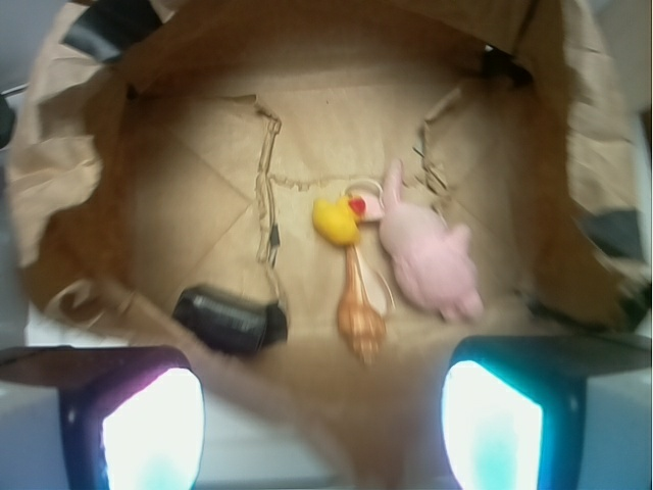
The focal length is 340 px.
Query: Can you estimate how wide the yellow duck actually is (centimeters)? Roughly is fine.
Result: around 3 cm
